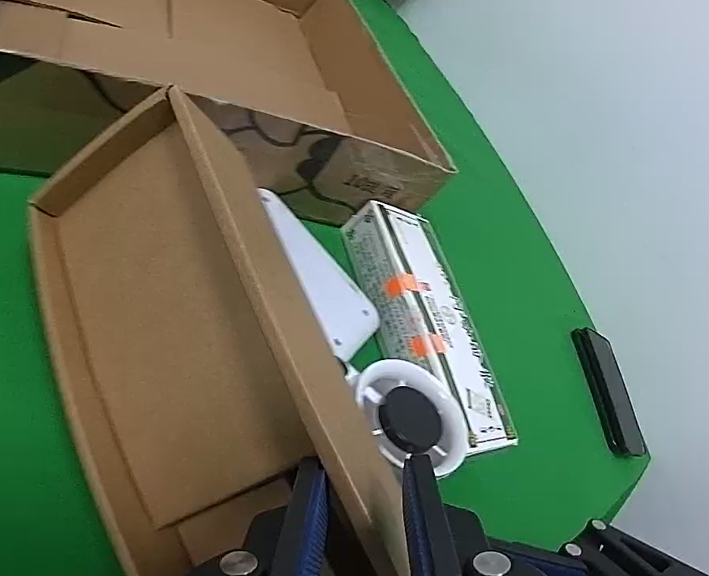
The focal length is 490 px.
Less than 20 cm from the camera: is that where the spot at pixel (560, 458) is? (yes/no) No
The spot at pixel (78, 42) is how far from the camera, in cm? 28.1 cm
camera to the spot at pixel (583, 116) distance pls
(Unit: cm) 70.7 cm
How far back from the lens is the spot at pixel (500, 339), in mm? 446 mm
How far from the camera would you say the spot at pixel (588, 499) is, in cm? 40.0 cm
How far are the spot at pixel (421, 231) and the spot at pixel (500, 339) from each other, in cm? 15.6 cm
